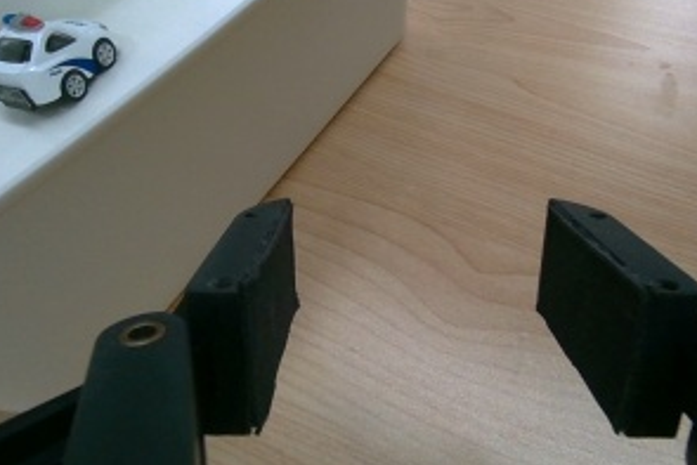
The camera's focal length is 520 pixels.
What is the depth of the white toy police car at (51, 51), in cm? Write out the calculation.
True size ≈ 4.0 cm
Edges: (46, 102), (54, 22)
Size in pixels = √((54 - 46)² + (102 - 22)²) = 80 px
Depth = focal length × true size / size in pixels = 520 × 4.0 / 80 = 26.0 cm
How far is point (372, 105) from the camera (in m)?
0.254
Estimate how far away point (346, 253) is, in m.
0.205
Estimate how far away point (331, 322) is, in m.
0.188
